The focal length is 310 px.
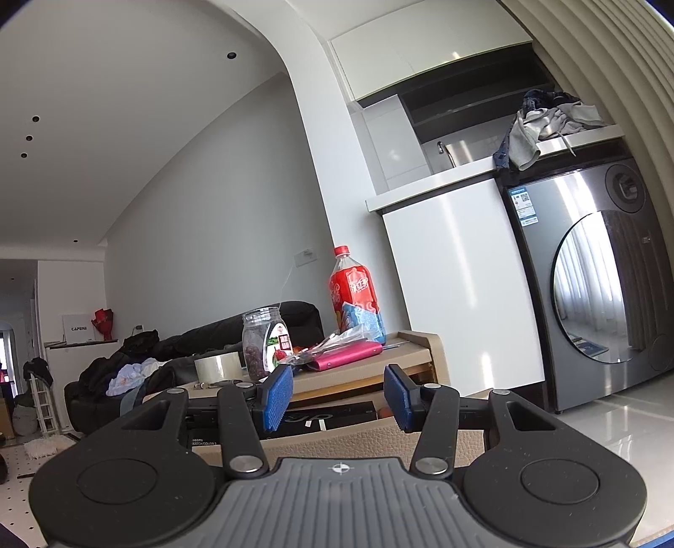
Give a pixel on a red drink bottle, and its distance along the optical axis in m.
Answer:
(356, 297), 0.609 m

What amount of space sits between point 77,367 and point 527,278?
4.707 m

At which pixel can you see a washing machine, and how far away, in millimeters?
(589, 295), 791 millimeters

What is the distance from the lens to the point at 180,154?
2.666 m

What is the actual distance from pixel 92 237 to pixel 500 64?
5.085 meters

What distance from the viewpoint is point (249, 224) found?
89.22 inches

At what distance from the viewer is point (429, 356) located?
376 mm

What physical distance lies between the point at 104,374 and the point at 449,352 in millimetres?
2201

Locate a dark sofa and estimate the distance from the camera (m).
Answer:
[189,341], 2.202 m

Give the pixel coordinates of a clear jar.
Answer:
(265,343)

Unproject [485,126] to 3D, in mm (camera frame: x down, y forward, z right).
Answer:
(-1010, 1487, 863)

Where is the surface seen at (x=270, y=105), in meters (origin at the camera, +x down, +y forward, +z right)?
(-1.542, 2.118, -0.534)

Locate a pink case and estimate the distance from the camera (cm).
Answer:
(345, 354), 44.6 cm

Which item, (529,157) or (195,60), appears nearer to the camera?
(529,157)

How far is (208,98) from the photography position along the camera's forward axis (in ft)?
6.691

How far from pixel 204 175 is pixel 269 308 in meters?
2.566

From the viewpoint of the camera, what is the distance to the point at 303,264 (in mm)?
2067

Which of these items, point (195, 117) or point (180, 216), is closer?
point (195, 117)

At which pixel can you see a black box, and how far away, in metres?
[320,417], 0.407 metres

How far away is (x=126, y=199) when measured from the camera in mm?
3019

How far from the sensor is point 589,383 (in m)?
0.789

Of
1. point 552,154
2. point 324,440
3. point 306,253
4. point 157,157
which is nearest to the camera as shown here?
point 324,440

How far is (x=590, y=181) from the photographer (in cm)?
76.7
